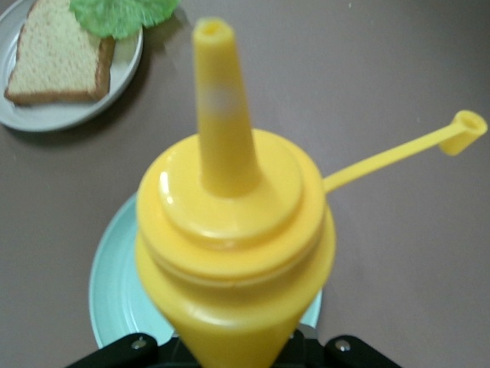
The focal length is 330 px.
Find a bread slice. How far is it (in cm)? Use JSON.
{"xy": [63, 63], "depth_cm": 35.8}
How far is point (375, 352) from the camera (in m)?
0.11
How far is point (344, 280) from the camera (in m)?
0.28
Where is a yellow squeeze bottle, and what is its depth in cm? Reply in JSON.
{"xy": [235, 239], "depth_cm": 6.9}
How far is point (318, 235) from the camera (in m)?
0.08
